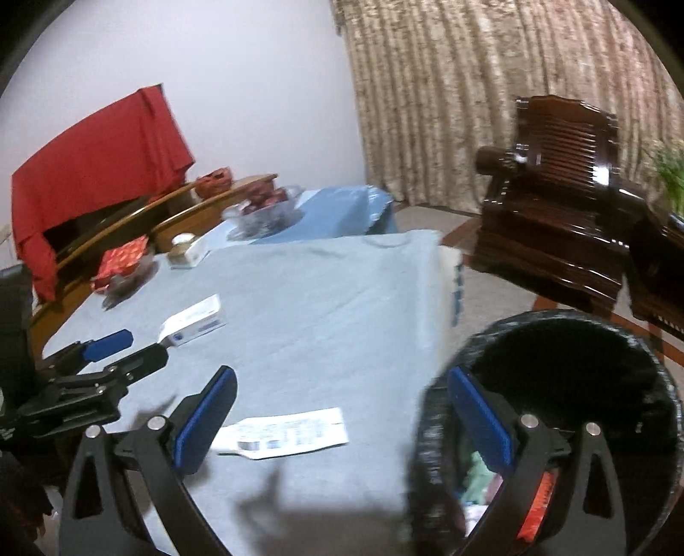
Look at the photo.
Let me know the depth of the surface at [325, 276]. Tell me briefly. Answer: Depth: 0.455 m.
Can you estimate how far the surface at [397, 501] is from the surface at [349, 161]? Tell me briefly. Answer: It's about 2.604 m.
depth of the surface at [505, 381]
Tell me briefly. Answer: The depth is 0.267 m.
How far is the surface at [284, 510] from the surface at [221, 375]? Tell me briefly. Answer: Looks like 0.161 m.
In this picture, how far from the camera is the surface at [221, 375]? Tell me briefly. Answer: Close to 0.098 m.
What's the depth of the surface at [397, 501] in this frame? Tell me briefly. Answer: Estimated at 0.153 m.
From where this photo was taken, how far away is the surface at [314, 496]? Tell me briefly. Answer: Estimated at 0.170 m.
